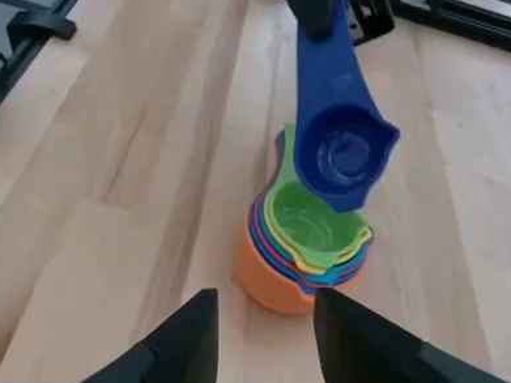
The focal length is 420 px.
- How far should the hand move laterally to line up with the big orange cup near [277, 281] (centimetres)? Format: JSON Use signs: + is left.
- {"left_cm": -2.2}
- on the wrist cam picture how far up or down is the blue cup near [343, 150] from where the fingers aim
[centimetres] Format: JSON Positive means up.
- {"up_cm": 1.6}
- What's the remaining forward stroke to the blue cup near [343, 150] (centimetres)? Format: JSON
- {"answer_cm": 13.9}
- Does the blue cup near [343, 150] lie left or right of the jaws? Format: JSON
- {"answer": "right"}
- how far is the big orange cup near [277, 281] in front of gripper along the direction its pointing
[centimetres] Format: JSON
- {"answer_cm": 13.6}
